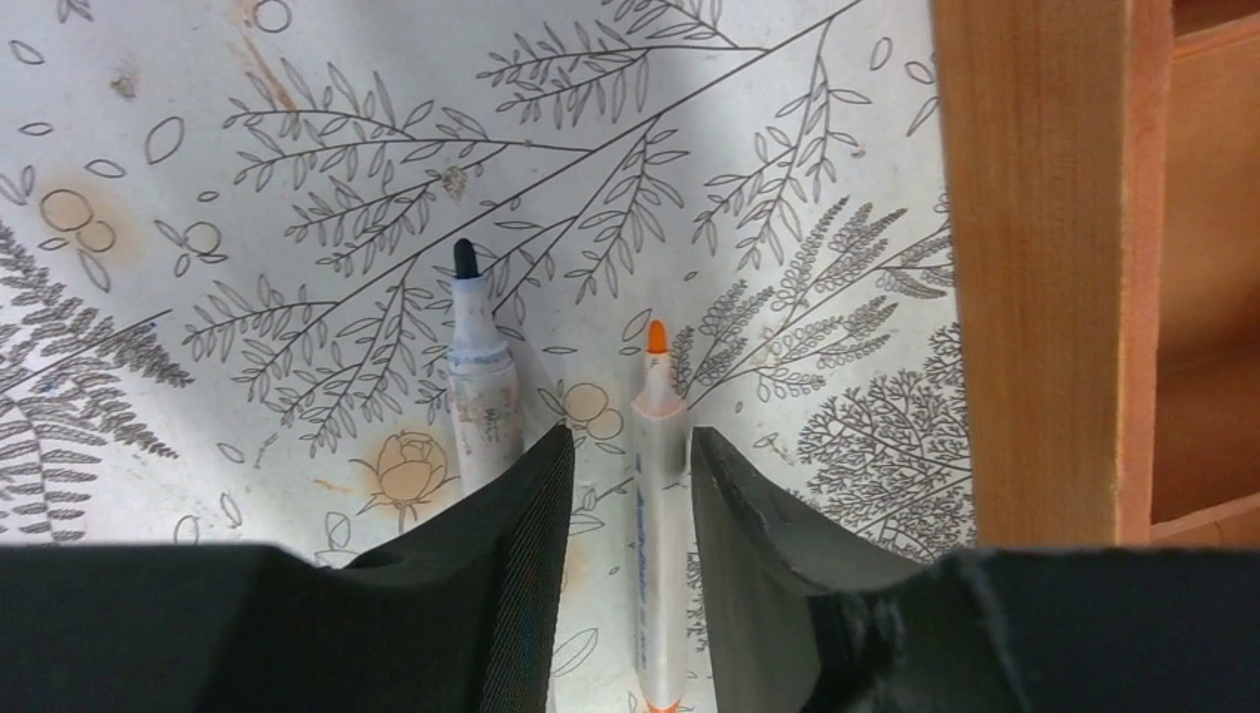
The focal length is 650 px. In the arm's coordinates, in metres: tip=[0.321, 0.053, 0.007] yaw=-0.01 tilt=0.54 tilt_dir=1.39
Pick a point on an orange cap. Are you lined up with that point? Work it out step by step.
Orange cap: pixel (658, 345)
Where the gripper would land: (631, 436)
Error right in the image ≈ 0.007 m
Error up in the image ≈ 0.023 m
Image right, in the arm's axes = (cos(yaw), sin(yaw)) = (cos(-0.01), sin(-0.01)) = (1.000, -0.010)
Image up, in the arm's axes = (-sin(yaw), cos(yaw)) = (0.010, 1.000)
Move = error right × image right + error up × image up = 0.007 × (1.000, -0.010) + 0.023 × (0.010, 1.000) = (0.007, 0.023) m
Goal = tip + move = (0.321, 0.053) + (0.007, 0.023) = (0.328, 0.076) m
Length of the move = √(0.007² + 0.023²) = 0.024 m
Lined up (within 0.02 m)? 0.024 ≥ 0.02, so no
